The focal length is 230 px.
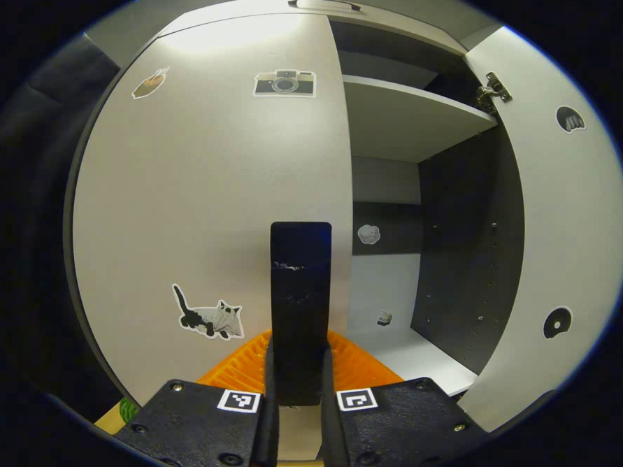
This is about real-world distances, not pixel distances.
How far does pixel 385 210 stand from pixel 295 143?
36.4cm

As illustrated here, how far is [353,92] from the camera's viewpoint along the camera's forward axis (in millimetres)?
195

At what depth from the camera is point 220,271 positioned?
0.448ft

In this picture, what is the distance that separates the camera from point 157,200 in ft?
0.429

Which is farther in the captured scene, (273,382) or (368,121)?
(368,121)

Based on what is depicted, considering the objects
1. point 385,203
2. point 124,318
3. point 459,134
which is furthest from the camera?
point 385,203

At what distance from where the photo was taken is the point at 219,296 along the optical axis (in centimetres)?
13.7

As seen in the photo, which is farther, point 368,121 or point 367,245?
point 367,245

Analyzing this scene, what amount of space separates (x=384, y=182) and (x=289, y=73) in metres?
0.364

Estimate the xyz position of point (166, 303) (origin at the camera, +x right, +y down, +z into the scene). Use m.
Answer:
(-0.106, 0.059, 0.133)

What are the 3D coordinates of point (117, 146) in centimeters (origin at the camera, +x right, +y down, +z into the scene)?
(-16.7, -8.7, 12.4)

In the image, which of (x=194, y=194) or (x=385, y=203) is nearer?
(x=194, y=194)

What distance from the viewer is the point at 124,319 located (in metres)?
0.129

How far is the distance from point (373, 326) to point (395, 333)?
59 millimetres

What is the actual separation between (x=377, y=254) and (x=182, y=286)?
407 mm

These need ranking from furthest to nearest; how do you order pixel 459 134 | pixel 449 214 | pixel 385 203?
pixel 385 203, pixel 449 214, pixel 459 134

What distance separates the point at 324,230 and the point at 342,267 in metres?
0.046

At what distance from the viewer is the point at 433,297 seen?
0.401 meters

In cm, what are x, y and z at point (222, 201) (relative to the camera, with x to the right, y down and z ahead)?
(-5.8, -2.4, 13.5)

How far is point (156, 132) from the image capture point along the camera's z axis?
0.422 feet

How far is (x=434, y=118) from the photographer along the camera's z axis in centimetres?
23.0

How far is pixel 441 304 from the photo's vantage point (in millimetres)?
367
